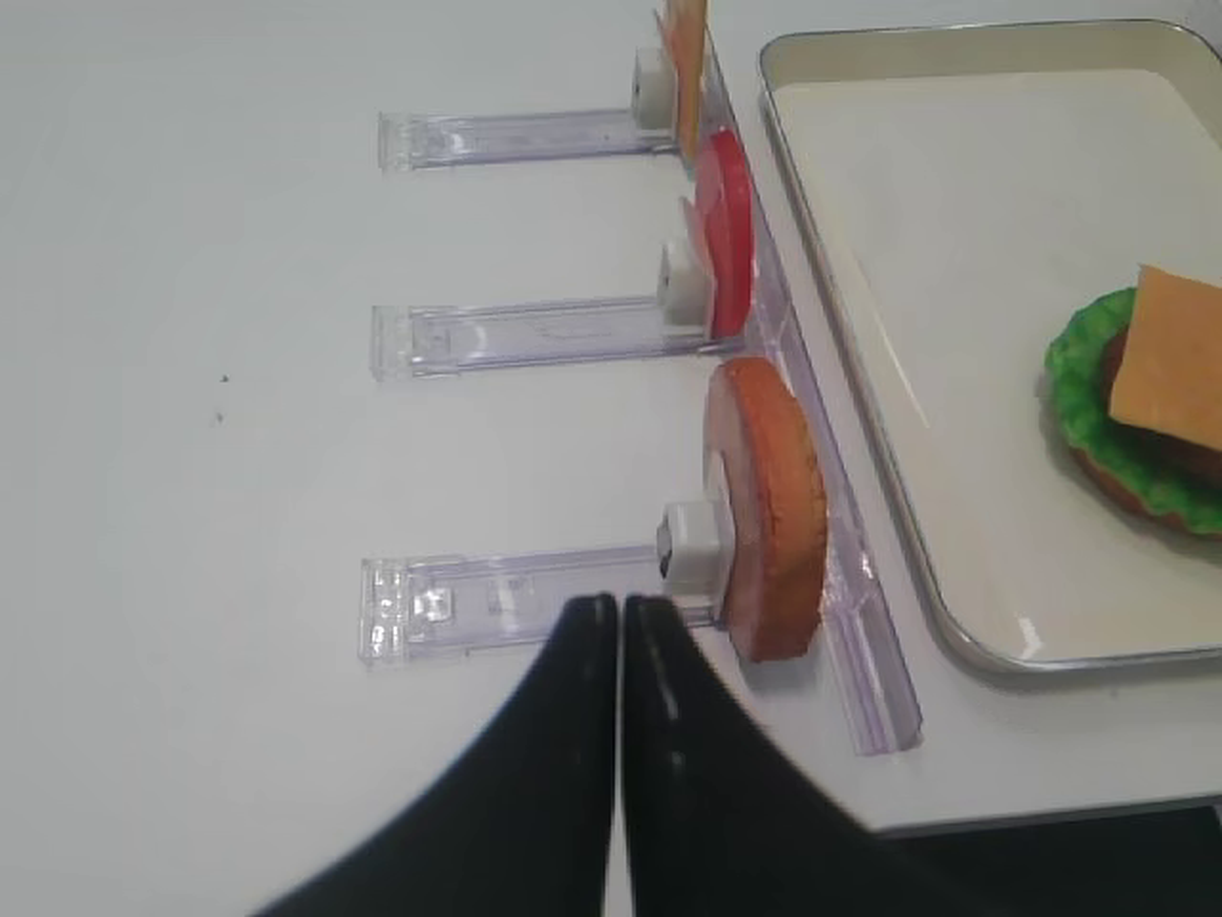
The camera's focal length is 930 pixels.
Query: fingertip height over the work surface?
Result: To bring its tips level with the work surface, the hand must descend 19.9 centimetres.
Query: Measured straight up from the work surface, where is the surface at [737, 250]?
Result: The surface at [737, 250] is 6.2 centimetres above the work surface.
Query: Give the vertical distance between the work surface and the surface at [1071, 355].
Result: The surface at [1071, 355] is 2.0 centimetres above the work surface.
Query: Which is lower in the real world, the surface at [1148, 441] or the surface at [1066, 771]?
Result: Of the surface at [1148, 441] and the surface at [1066, 771], the surface at [1066, 771] is lower.
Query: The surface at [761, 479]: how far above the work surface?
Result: The surface at [761, 479] is 9.3 centimetres above the work surface.
